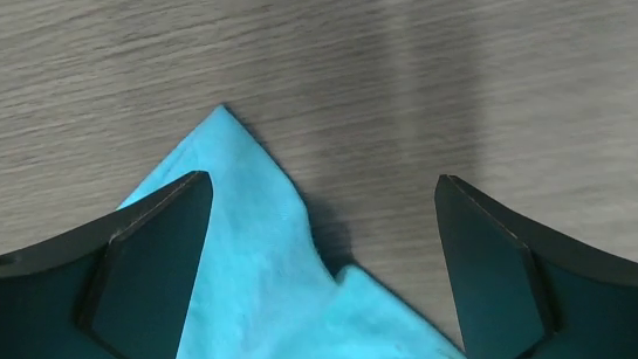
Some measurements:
Input: Can you tell how far the cloth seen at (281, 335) is from the camera?
Output: 7.6 in
Input: Would you need to slide right to line up with the cloth?
Output: no
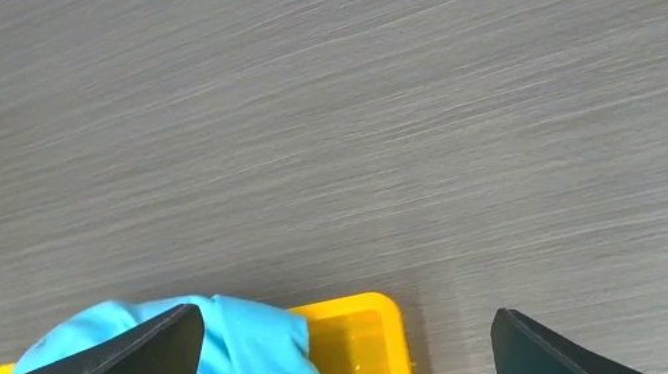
Input: Can you tell how far the yellow tray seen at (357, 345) is from the camera?
Output: 15.8 in
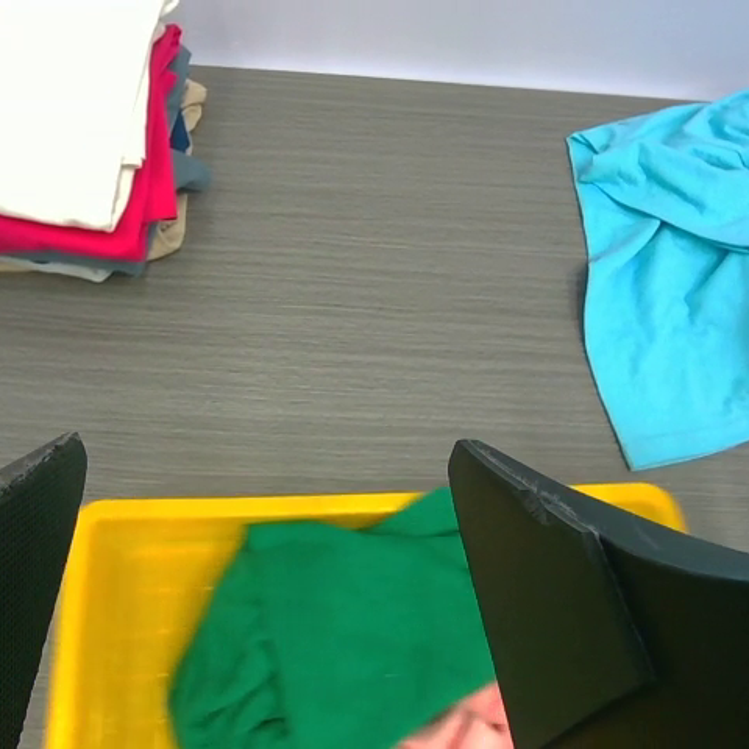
Input: Can you tell how far the yellow tray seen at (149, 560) is from the camera?
Output: 15.9 in
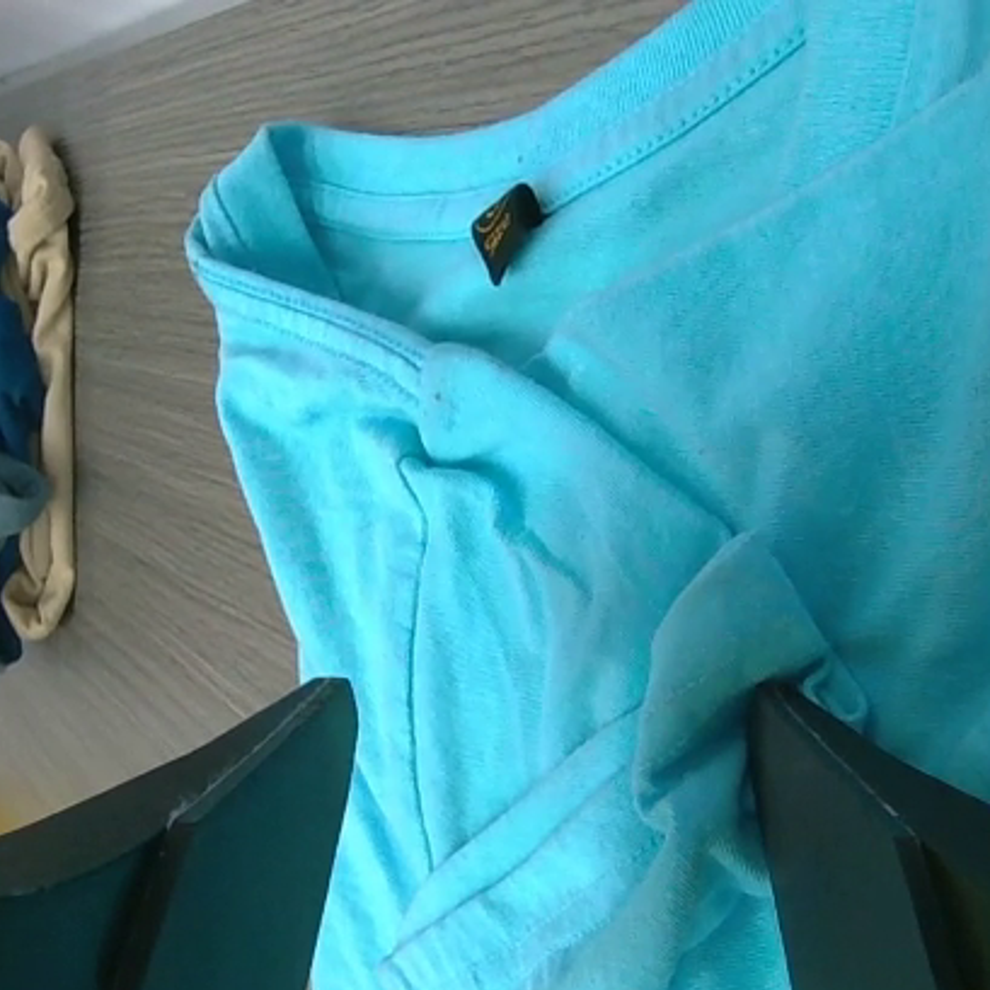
Input: Can you tell how far the cloth seen at (891, 376) is from the camera?
Output: 5.2 in
